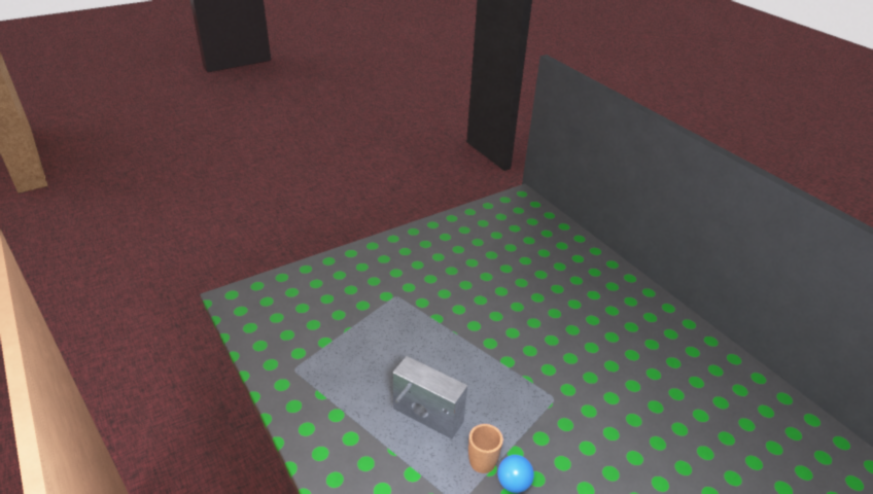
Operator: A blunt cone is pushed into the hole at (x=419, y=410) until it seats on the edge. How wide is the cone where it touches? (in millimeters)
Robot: 32mm
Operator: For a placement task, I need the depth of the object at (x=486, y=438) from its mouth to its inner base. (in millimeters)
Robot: 64mm
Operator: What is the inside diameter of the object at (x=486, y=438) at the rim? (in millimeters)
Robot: 46mm
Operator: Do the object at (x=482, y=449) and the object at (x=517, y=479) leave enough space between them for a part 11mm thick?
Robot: Nope
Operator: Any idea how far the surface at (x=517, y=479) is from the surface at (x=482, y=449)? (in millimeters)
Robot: 100mm
